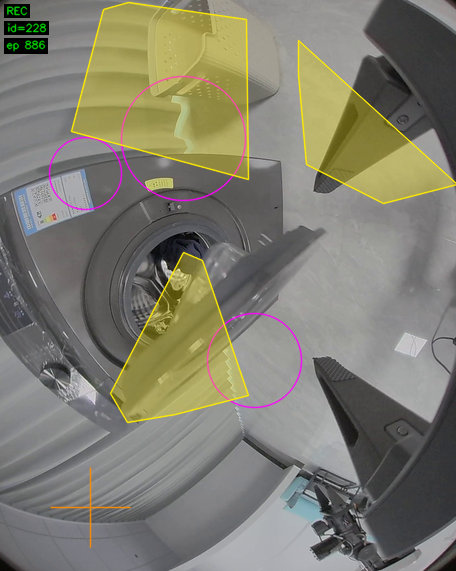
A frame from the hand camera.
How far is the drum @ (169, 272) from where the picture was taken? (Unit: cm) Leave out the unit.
69.1
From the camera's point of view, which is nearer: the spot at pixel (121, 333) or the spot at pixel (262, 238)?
spot at pixel (121, 333)
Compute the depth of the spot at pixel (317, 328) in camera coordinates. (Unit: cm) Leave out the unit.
75.5
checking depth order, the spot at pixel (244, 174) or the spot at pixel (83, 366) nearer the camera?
spot at pixel (83, 366)
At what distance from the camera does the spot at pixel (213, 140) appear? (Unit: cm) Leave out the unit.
67.0
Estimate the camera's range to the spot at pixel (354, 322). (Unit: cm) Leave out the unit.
61.1
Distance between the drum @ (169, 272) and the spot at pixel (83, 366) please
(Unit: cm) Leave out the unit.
47.9
